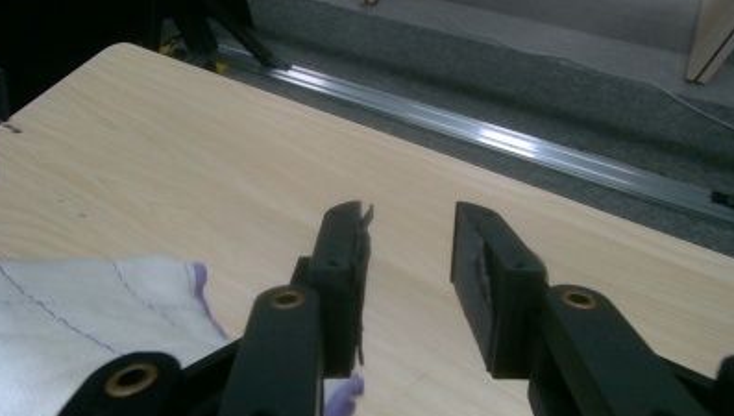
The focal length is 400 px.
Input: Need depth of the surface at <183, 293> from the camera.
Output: 32.0 cm
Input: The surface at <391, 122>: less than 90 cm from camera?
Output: No
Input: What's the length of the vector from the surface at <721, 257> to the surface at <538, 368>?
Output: 32.8 cm
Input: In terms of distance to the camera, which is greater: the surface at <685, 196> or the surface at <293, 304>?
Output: The surface at <685, 196>
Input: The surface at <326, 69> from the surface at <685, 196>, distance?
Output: 114.4 cm
